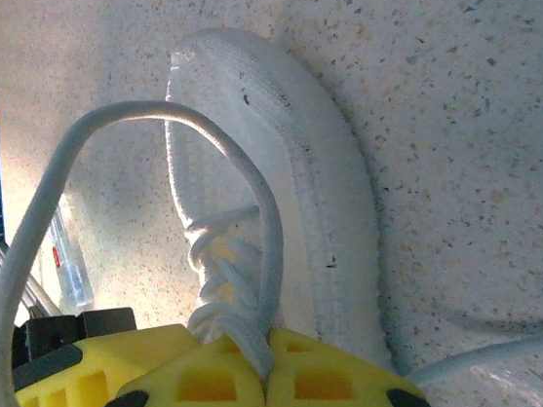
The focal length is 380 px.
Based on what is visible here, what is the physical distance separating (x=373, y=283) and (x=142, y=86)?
0.215 m

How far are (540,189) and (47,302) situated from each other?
0.580 m

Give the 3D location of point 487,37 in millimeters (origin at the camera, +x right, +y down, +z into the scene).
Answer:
(72, -56, 129)

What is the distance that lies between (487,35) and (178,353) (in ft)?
0.460

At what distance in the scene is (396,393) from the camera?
0.205 feet

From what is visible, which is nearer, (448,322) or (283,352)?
(283,352)

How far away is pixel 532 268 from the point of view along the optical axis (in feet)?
0.422

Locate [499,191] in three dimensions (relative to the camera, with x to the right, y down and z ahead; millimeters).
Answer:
(78, -4, 133)

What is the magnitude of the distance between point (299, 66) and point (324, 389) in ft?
0.447

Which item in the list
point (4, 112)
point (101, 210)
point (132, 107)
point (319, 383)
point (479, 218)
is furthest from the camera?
point (4, 112)

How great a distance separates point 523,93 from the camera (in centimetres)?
12.5

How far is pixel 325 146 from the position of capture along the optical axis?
0.155 meters

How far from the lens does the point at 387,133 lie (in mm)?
157

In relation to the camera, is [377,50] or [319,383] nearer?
[319,383]

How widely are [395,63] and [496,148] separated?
0.050 metres

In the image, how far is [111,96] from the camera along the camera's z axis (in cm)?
31.3

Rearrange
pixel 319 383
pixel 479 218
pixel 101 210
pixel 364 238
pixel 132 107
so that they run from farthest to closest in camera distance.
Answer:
pixel 101 210 → pixel 364 238 → pixel 479 218 → pixel 132 107 → pixel 319 383

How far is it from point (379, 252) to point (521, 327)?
0.056m

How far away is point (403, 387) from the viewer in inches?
2.55

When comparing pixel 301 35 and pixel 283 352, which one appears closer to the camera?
pixel 283 352

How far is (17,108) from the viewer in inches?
19.57

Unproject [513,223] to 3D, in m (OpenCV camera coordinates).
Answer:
(0.082, 0.007, 0.131)

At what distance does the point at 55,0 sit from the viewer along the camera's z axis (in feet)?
1.201
